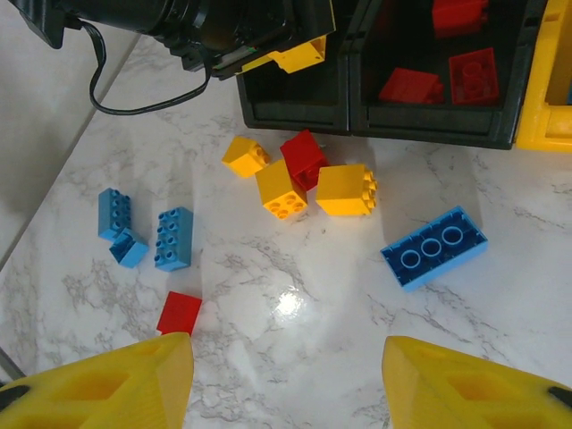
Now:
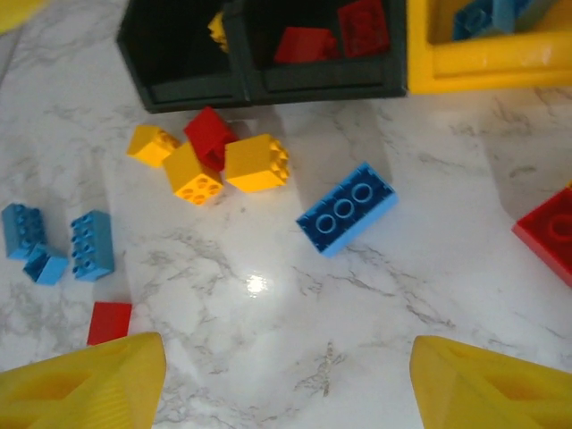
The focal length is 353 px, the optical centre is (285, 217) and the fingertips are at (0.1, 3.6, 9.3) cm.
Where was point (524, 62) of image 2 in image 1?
out of view
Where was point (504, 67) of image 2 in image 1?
out of view
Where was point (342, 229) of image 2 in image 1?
[427, 267]
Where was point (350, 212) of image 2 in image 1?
[437, 252]
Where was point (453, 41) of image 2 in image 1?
[568, 103]
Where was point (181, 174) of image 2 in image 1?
[273, 188]
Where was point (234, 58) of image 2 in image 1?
[342, 90]
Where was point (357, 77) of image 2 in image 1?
[462, 124]
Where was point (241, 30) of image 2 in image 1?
[356, 66]
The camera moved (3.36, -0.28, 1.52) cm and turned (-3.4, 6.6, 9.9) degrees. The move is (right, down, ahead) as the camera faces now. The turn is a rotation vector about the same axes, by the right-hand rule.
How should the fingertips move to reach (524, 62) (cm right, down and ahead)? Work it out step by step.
Match in image 1: out of view, so can't triangulate
Estimated depth ≈ 20.0 cm
Right of the camera ≈ 13.7 cm
Down from the camera ≈ -8.9 cm
From the fingertips = (right, down, depth) − fingertips = (13.7, -8.9, 20.0) − (0.1, 3.6, 9.3) = (13.6, -12.5, 10.7) cm
Between the fingers? no
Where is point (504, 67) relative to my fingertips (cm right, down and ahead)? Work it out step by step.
Match in image 1: out of view, so can't triangulate
Estimated depth ≈ 20.5 cm
Right of the camera ≈ 12.9 cm
Down from the camera ≈ -8.8 cm
From the fingertips = (right, down, depth) − fingertips = (12.9, -8.8, 20.5) − (0.1, 3.6, 9.3) = (12.8, -12.4, 11.2) cm
Between the fingers? no
